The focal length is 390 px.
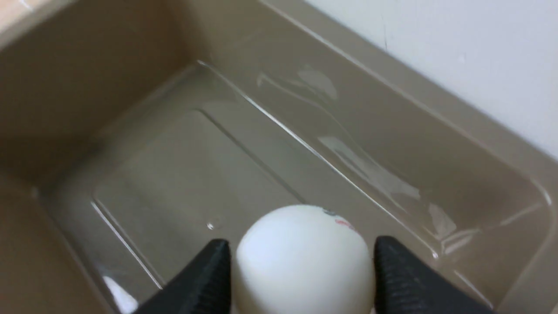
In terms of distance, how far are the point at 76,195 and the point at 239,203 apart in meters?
0.12

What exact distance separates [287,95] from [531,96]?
0.15m

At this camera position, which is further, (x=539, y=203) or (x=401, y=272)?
(x=539, y=203)

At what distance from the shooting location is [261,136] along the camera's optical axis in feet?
0.95

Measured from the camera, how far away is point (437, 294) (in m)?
0.08

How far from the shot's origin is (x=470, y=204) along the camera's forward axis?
0.680 ft

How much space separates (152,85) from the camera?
313 millimetres

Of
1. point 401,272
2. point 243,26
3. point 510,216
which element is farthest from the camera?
point 243,26

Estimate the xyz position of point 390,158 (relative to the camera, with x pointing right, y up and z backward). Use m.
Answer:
(0.061, 0.003, -0.235)

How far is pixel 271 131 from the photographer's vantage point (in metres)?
0.29

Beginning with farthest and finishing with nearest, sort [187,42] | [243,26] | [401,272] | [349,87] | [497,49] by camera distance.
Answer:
[187,42] > [243,26] > [349,87] > [497,49] > [401,272]

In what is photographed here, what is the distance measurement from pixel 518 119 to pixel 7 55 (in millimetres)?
281

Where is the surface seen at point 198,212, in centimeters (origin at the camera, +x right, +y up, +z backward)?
(-6.1, -3.3, -26.9)

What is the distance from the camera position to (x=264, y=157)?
0.928 ft

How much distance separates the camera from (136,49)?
0.29 m

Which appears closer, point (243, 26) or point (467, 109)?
point (467, 109)

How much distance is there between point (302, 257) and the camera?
97mm

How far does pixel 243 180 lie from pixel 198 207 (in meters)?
0.04

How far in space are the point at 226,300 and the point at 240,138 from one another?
7.53 inches

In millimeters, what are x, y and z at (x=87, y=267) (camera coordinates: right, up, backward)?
(-130, -67, -258)

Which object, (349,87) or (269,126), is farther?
(269,126)

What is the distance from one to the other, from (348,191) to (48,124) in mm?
211

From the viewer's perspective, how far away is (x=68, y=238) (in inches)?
10.56
